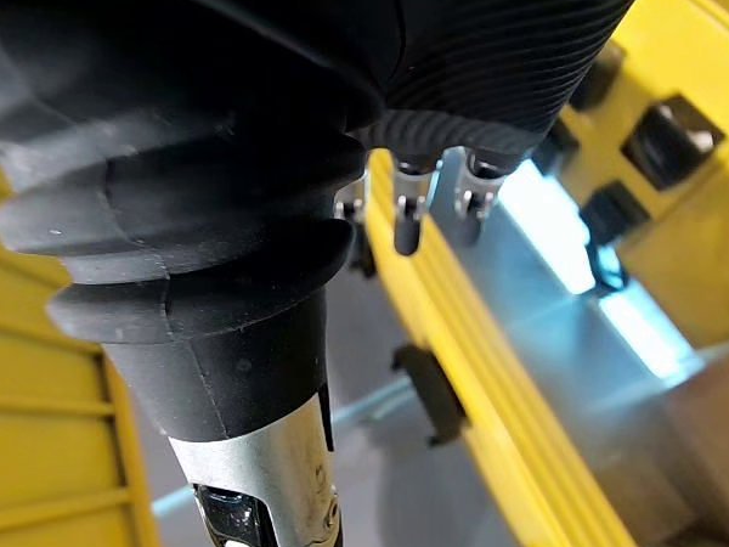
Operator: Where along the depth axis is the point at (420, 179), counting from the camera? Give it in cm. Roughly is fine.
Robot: 17
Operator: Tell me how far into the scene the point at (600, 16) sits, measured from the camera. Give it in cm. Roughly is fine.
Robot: 7
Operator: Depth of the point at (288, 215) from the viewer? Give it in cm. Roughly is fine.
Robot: 6
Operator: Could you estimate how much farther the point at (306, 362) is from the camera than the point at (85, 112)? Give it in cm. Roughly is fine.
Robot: 4
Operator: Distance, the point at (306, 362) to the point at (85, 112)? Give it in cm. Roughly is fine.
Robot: 6
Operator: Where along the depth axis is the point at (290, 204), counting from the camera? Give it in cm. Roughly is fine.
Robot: 6
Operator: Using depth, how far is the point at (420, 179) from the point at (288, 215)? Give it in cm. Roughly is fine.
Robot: 12
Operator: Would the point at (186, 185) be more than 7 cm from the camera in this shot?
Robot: No.
